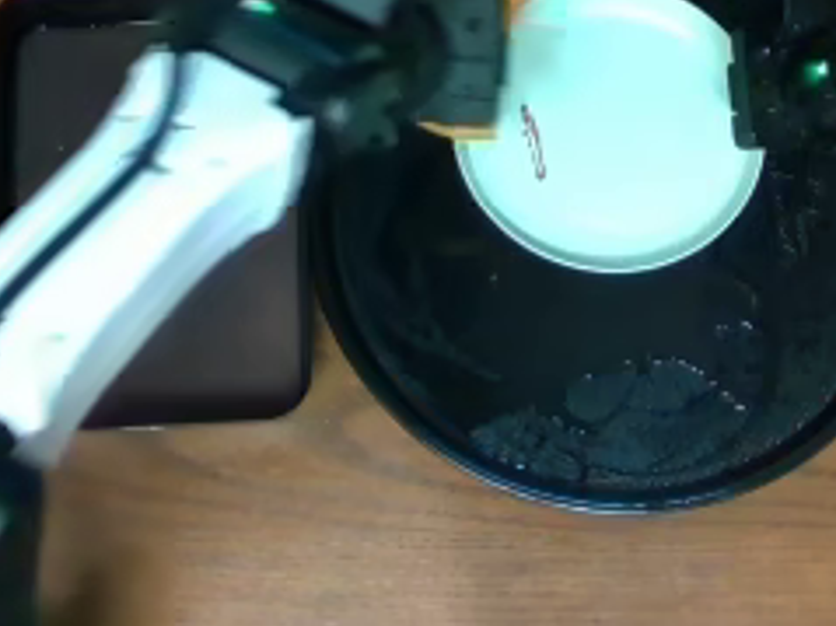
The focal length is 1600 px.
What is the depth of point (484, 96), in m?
0.75
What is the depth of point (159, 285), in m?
0.52
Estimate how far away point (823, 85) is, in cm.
81.8
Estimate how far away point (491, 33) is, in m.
0.74
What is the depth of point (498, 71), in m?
0.74
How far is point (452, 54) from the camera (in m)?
0.74
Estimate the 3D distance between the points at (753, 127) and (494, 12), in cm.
18.5
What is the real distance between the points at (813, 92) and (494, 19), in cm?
19.5
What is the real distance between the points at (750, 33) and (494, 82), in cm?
18.0
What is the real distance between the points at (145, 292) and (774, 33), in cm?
45.5
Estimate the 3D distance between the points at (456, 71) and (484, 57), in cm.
1.6
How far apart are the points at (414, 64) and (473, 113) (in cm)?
6.2
